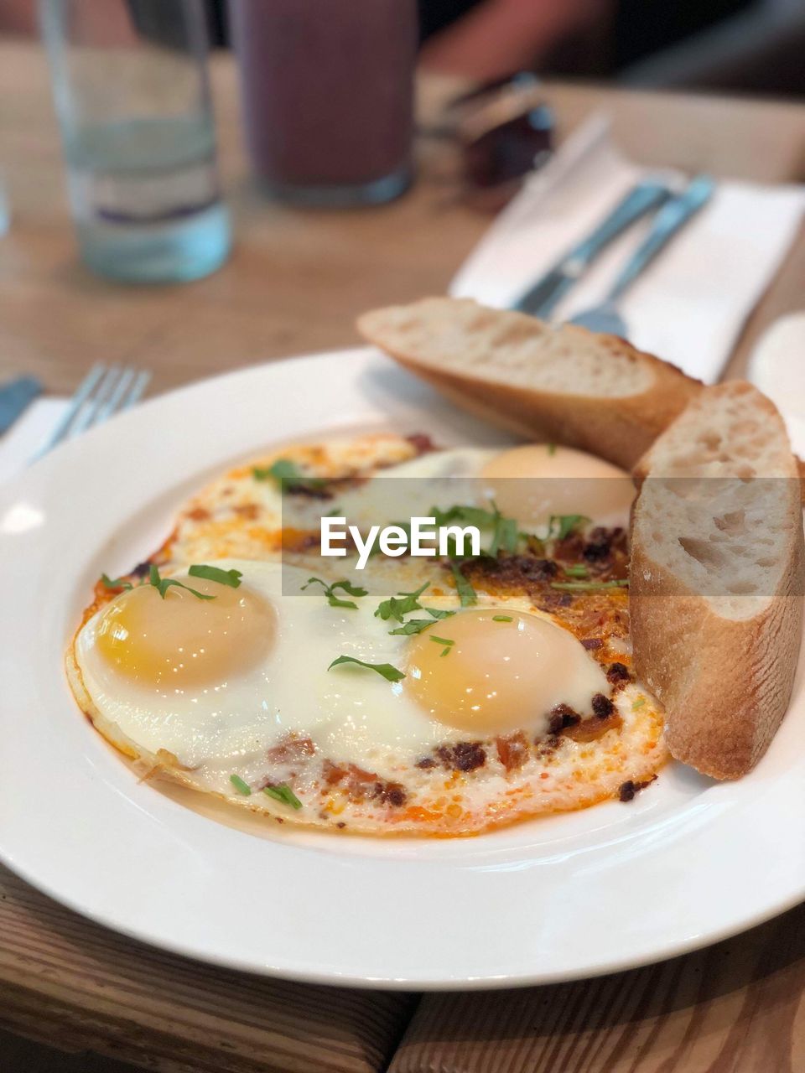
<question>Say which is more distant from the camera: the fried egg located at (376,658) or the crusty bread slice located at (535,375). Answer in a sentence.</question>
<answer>Between the fried egg located at (376,658) and the crusty bread slice located at (535,375), the one lying at greater depth is the crusty bread slice.</answer>
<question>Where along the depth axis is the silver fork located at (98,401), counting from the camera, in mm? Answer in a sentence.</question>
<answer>The silver fork located at (98,401) has a depth from the camera of 566 mm.</answer>
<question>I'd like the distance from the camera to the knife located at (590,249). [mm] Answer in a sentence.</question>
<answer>Along the camera's viewing axis, the knife located at (590,249) is 663 mm out.</answer>
